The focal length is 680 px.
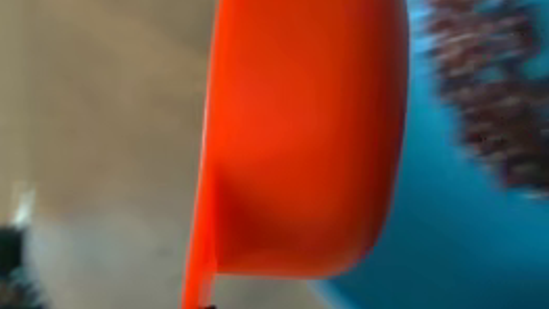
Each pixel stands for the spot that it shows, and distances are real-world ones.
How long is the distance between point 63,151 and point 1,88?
205 millimetres

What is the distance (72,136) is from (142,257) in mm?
232

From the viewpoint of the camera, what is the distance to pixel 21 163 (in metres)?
0.96

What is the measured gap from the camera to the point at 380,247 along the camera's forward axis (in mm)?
198

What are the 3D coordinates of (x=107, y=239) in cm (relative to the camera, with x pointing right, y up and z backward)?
(-16.3, -8.1, -64.7)

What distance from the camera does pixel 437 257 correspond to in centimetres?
19.6

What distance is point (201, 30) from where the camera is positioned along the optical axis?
1.497ft

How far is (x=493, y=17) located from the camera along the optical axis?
7.99 inches

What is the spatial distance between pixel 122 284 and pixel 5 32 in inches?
17.25

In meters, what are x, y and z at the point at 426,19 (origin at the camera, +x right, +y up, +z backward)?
(0.048, 0.043, -0.221)

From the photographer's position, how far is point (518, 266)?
0.19m

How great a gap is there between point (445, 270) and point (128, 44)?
438 mm

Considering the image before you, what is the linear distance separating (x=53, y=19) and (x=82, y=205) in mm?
234

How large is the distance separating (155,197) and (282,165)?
1.495ft

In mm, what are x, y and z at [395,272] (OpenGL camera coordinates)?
(32, -32, -190)

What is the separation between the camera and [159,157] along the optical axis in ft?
1.73

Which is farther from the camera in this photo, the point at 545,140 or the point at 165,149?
the point at 165,149

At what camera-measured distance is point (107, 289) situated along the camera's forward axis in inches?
25.78

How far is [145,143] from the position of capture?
21.71 inches
